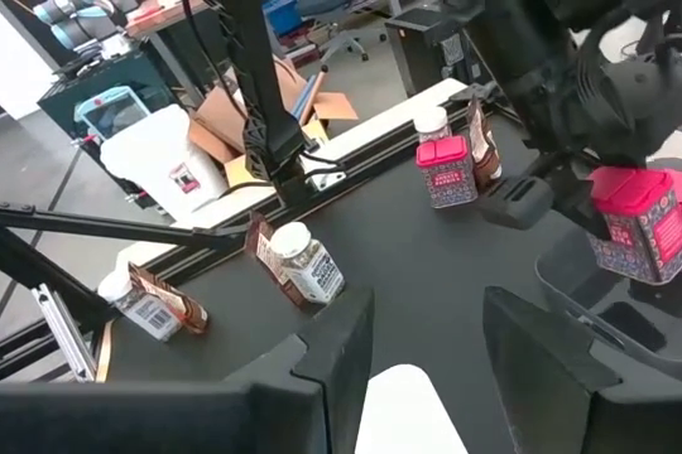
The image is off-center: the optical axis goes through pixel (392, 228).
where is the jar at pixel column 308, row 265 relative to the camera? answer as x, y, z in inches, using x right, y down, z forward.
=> (-3.8, 1.6, 18.3)
